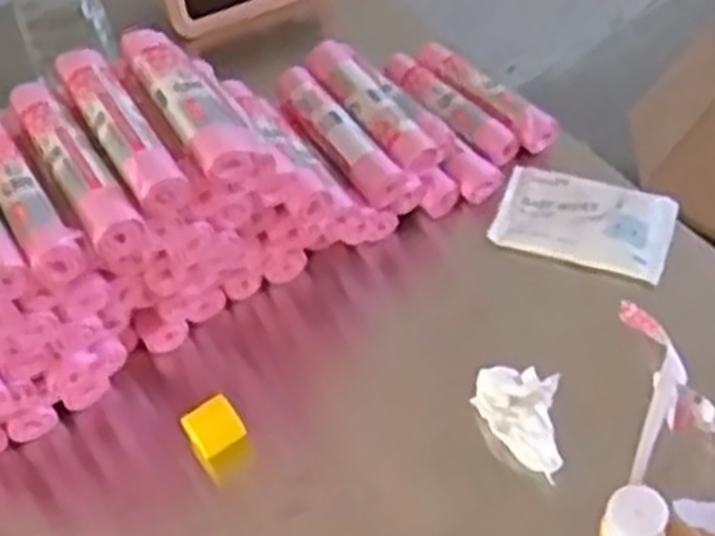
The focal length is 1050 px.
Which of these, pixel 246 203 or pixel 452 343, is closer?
pixel 246 203

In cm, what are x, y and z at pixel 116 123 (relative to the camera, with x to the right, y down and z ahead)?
(-13.4, -8.0, 58.8)

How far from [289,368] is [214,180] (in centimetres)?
24.3

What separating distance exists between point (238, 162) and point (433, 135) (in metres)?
0.190

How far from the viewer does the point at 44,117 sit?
0.606m

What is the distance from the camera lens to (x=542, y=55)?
150.0 centimetres

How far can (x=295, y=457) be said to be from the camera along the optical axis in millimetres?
817

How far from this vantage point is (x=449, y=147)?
745mm

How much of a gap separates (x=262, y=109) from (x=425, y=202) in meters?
0.131

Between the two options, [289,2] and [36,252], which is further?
[289,2]

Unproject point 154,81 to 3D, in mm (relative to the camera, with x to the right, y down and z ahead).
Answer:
(-116, -107, 607)

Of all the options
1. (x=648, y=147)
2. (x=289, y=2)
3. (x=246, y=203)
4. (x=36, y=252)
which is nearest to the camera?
(x=36, y=252)

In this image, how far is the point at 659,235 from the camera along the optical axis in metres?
0.720

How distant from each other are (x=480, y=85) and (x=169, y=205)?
311 millimetres

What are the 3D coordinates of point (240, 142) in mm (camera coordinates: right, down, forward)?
(-64, -69, 582)

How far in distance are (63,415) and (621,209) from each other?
0.396m

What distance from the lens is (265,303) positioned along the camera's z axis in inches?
29.14

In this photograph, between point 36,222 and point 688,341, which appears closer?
point 36,222

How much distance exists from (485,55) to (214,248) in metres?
0.935

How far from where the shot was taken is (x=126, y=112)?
0.594m

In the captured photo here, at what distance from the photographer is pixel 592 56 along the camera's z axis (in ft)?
5.161

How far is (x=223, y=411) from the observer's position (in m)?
0.640

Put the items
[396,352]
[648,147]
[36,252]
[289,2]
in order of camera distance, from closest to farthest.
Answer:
1. [36,252]
2. [396,352]
3. [289,2]
4. [648,147]
